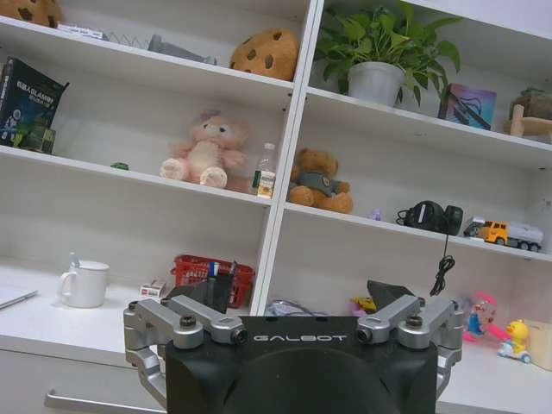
The camera is separated from pixel x=64, y=111 by 1.144 m.
Measured point to point, pixel x=373, y=86 and pixel x=166, y=218 are 0.800 m apart.
Looking at pixel x=292, y=291 and pixel x=430, y=72, the camera sits closer to pixel x=430, y=72.
Looking through the camera, pixel x=373, y=86 is about 1.024 m away.
